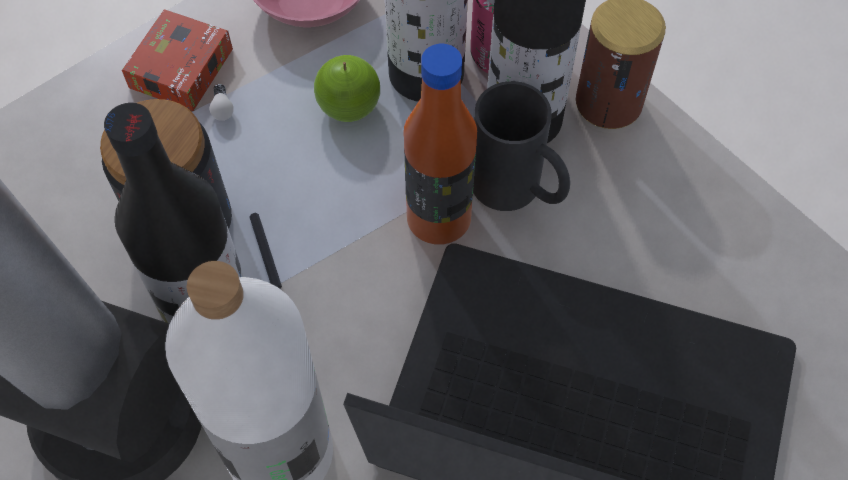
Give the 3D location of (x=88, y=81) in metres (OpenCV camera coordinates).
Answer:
(-0.336, -0.159, 1.060)

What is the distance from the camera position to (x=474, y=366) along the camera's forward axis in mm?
899

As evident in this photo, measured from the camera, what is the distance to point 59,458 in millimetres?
839

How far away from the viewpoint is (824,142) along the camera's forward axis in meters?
1.932

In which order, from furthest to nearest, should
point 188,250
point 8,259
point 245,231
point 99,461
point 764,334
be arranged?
point 245,231 → point 764,334 → point 99,461 → point 188,250 → point 8,259

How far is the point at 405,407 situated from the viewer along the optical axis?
882mm

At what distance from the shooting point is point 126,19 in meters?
2.077

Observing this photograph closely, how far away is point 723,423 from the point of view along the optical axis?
87.4 cm

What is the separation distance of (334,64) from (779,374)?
19.12 inches

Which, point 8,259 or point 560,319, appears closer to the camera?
point 8,259

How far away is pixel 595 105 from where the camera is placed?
100.3 centimetres

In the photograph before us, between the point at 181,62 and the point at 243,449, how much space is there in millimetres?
452

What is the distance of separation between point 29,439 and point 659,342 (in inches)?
20.74

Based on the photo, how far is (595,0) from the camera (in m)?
2.096

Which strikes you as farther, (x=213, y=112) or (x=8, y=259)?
(x=213, y=112)

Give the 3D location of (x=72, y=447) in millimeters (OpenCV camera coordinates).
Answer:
(-280, 165, 843)

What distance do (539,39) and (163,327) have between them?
0.380 metres

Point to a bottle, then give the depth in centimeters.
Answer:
(440, 151), 84.1 centimeters
